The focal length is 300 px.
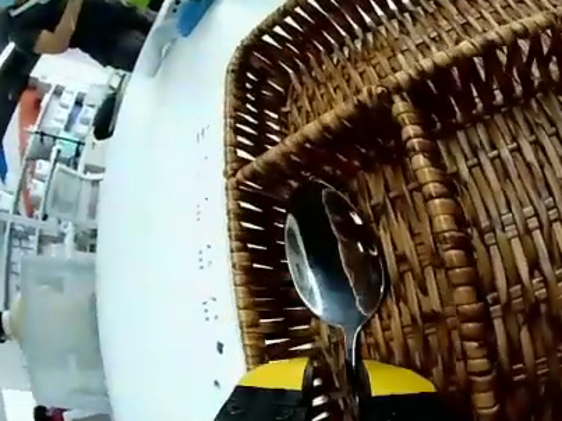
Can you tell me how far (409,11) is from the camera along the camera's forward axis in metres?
0.132

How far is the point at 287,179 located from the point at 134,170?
43.2 cm

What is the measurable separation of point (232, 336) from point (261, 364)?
0.316 ft

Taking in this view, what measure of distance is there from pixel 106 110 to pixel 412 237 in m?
1.774

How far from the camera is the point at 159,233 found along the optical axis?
322 millimetres

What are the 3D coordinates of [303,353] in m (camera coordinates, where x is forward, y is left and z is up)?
(0.123, -0.008, -0.065)

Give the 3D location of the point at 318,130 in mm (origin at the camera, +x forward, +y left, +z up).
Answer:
(105, -13, 30)

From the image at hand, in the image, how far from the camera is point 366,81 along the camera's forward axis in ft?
0.478

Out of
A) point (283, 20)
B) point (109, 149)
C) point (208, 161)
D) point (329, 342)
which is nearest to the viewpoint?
point (329, 342)

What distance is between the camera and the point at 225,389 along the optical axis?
0.637 feet

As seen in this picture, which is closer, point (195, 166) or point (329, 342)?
point (329, 342)

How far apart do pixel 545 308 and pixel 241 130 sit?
16.1cm

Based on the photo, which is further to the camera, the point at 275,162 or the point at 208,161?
the point at 208,161

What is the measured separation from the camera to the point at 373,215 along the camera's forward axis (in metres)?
0.127

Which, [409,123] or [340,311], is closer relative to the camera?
[409,123]

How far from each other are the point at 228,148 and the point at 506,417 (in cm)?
17.3

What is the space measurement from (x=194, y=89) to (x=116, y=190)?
1.145ft

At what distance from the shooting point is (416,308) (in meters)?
0.105

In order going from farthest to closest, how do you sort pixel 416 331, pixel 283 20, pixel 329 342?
pixel 283 20 > pixel 329 342 > pixel 416 331

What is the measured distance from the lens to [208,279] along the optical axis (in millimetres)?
227

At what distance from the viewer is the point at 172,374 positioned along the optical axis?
26.1 centimetres

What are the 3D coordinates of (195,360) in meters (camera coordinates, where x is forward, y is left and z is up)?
(0.228, 0.080, -0.129)

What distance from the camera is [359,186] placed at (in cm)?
13.4
